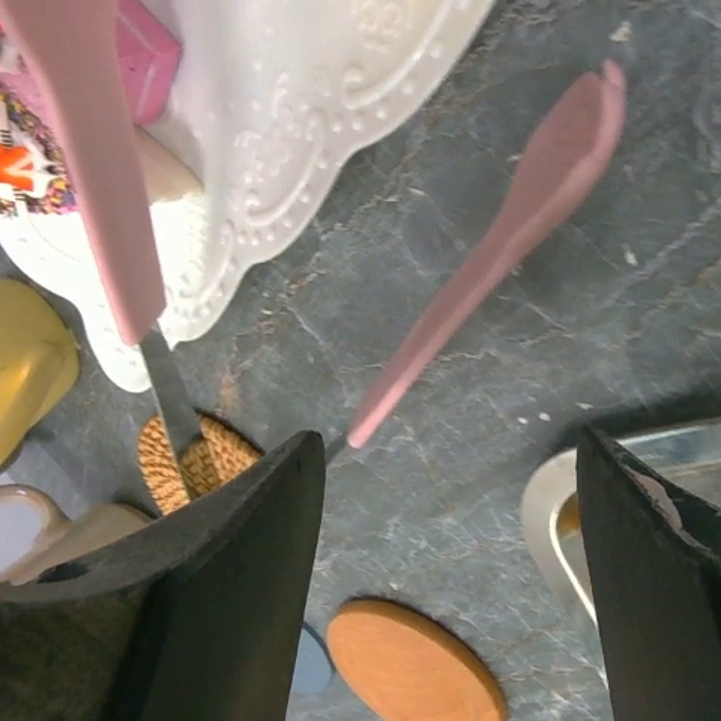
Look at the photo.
In gripper-forward terms, how far away is the pink cake at pixel (147,45) from the tips (mm)? Return JSON. Answer: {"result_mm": 98}
How far must the arm move sideways so the gripper is aligned with the orange coaster at pixel (421,679) (mm)? Return JSON. Use signs: + is right. Answer: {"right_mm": -13}
How far apart sideways are the gripper tips and the pink cake at pixel (147,45), and in what direction (mm)? Return JSON. Positive means right. Answer: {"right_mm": -81}
Where along the depth axis is the orange coaster at pixel (421,679), counting from the camera (mm)? Return JSON. Answer: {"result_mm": 283}
